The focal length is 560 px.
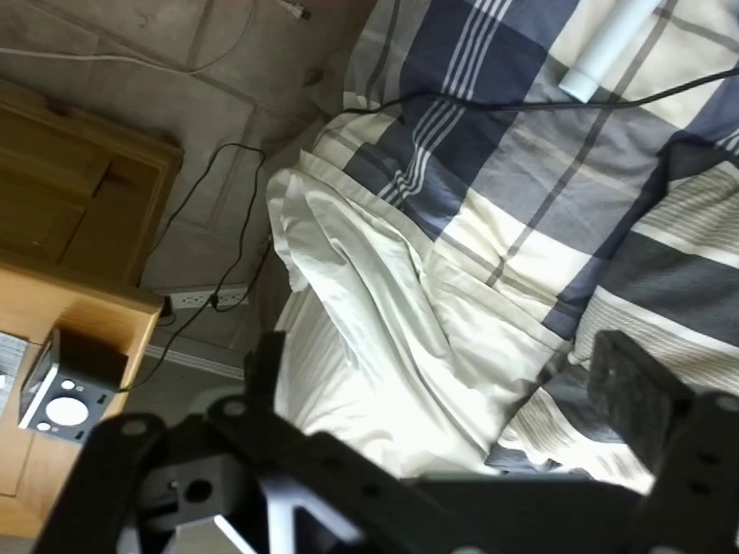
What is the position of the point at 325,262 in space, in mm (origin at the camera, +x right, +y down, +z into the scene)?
(-53, -17, 665)

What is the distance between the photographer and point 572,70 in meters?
0.550

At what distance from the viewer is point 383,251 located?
0.650 meters

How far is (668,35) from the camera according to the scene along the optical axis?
0.541 meters

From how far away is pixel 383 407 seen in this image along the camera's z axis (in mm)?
701

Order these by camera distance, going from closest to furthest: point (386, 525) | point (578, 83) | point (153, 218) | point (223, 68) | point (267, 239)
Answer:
point (386, 525)
point (578, 83)
point (153, 218)
point (223, 68)
point (267, 239)

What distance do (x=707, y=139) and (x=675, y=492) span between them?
0.616 meters

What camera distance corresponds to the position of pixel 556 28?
55.3 cm

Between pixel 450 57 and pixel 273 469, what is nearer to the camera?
pixel 273 469

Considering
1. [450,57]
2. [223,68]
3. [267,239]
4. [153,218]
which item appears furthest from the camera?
[267,239]

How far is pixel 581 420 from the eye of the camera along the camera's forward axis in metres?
0.621

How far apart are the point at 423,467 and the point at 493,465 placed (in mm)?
93

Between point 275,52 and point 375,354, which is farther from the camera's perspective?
point 275,52

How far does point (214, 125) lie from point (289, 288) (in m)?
0.393

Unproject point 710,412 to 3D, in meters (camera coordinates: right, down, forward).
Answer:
(0.068, 0.027, 0.117)

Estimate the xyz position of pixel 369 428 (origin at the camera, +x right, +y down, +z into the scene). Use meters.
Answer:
(0.000, 0.205, 0.763)

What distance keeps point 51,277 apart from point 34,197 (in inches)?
11.08

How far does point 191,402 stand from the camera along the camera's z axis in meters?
1.203

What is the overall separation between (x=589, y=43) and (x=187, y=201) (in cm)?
92.4

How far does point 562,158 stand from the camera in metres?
0.582

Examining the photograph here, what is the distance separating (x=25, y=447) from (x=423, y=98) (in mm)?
640

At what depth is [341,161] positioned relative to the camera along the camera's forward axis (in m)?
0.693
